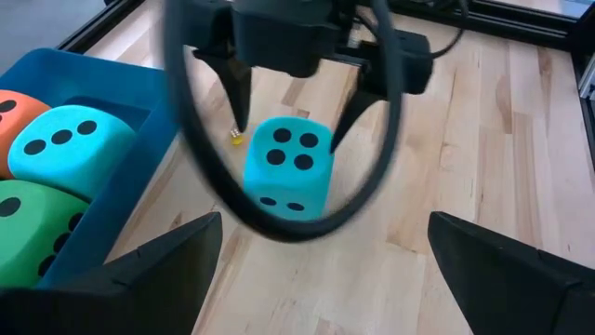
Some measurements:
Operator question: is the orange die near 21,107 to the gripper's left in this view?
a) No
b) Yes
b

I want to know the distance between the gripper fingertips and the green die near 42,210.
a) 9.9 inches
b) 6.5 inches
a

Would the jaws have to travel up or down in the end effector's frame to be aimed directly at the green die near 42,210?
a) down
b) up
a

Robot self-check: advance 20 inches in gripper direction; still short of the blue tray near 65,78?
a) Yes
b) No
b

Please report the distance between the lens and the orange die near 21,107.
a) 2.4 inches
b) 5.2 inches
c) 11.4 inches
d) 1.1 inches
c

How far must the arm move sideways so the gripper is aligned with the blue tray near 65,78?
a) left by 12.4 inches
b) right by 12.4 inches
a

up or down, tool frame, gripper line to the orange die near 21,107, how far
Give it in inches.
up by 0.5 inches

